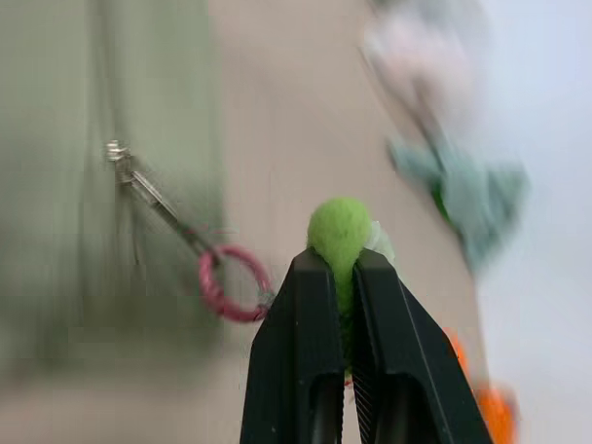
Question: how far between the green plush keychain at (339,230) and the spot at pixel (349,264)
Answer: 0.8 cm

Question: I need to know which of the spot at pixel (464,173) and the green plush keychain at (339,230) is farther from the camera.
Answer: the spot at pixel (464,173)

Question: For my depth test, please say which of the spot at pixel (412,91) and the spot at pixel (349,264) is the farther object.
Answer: the spot at pixel (412,91)

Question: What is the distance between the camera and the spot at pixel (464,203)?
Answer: 56.1 cm

